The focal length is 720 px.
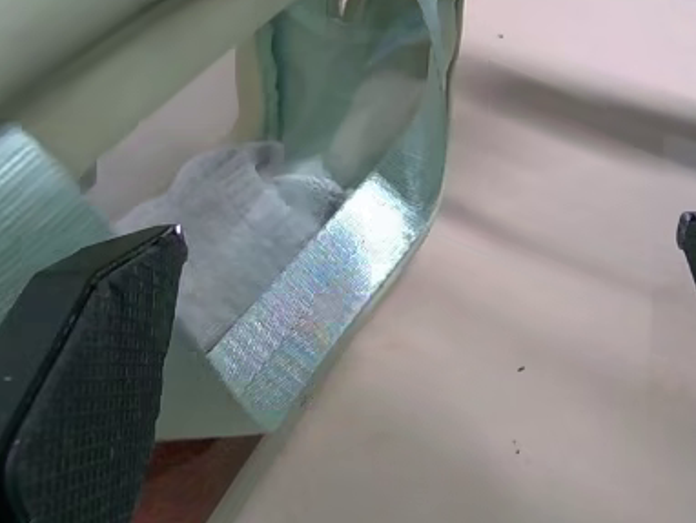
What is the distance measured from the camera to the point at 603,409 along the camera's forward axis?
242 mm

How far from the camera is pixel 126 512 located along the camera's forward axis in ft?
0.261

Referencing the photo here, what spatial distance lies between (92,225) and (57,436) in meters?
0.047

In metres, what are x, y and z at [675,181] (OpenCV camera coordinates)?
(0.159, -0.039, 0.341)

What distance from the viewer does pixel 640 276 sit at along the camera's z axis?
0.291m

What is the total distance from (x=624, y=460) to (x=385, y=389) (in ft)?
0.259

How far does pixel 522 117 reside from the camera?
37.5cm

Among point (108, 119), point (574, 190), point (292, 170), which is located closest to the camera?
point (108, 119)

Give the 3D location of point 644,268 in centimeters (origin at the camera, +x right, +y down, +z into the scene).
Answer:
(12.3, 0.3, 29.5)

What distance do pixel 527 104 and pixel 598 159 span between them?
0.180ft

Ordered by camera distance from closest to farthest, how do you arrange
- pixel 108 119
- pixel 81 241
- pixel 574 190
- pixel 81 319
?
pixel 81 319 < pixel 81 241 < pixel 108 119 < pixel 574 190

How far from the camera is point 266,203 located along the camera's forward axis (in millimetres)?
240

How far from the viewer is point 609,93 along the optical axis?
0.400 meters

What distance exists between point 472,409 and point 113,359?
179 mm

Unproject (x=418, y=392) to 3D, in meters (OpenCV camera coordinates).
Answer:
(0.024, 0.043, 0.244)

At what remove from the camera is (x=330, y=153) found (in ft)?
0.819

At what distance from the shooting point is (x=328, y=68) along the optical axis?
0.239 m

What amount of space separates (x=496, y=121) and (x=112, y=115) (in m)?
0.275

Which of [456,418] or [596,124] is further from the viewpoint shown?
[596,124]

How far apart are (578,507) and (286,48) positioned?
0.566 feet

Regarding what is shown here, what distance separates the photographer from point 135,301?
8.6cm

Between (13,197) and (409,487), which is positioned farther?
(409,487)
